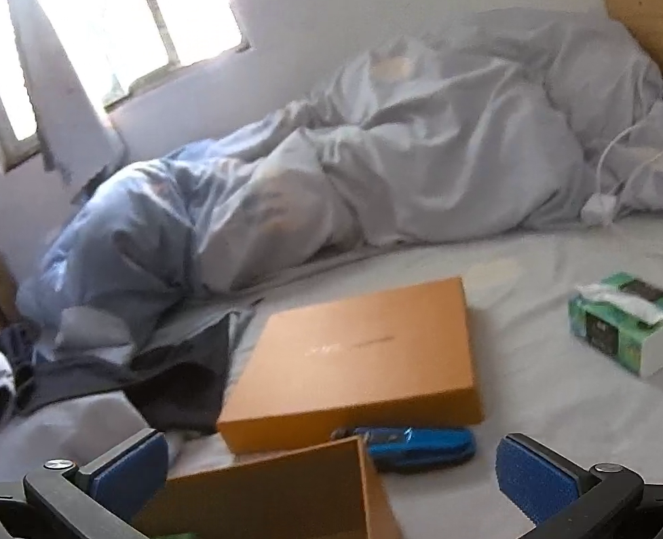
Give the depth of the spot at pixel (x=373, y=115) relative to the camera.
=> 99.3 centimetres
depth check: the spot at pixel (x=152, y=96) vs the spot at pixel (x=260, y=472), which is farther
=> the spot at pixel (x=152, y=96)
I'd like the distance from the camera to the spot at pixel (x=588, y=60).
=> 91.7 centimetres
